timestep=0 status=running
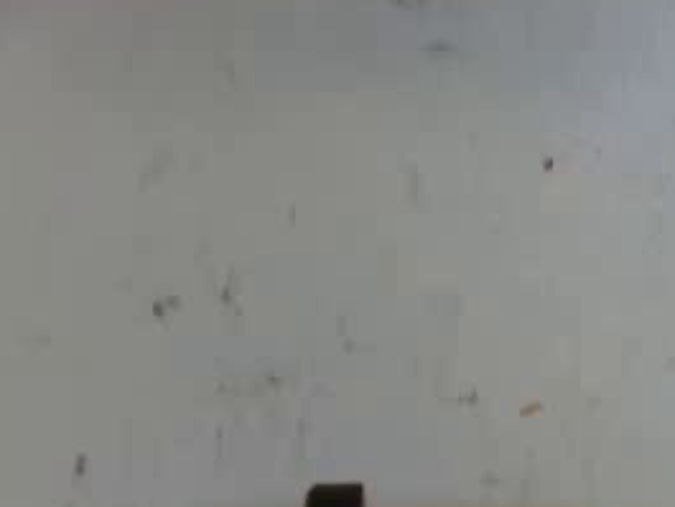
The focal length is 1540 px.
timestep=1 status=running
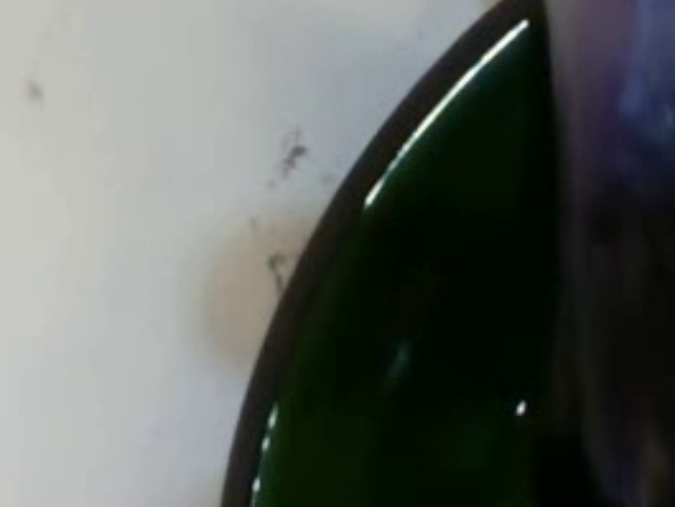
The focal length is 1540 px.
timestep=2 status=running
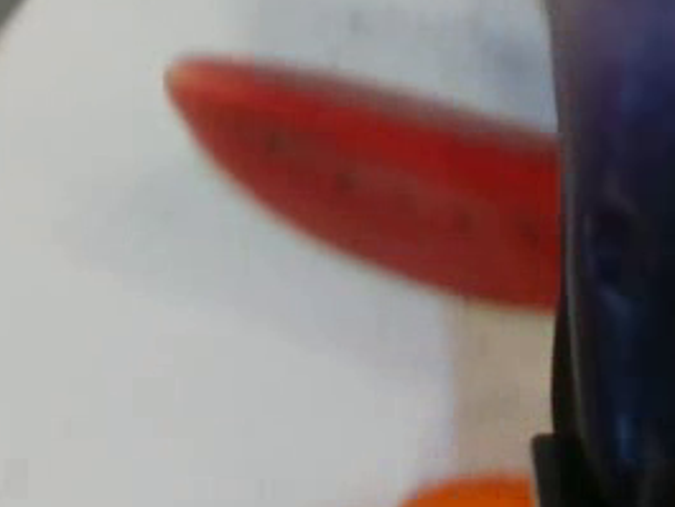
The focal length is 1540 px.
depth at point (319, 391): 18 inches
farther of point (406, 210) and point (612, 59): point (406, 210)
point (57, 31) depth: 21 inches
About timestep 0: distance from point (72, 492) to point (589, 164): 6 inches
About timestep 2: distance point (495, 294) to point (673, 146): 11 inches
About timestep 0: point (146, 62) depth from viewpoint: 14 inches
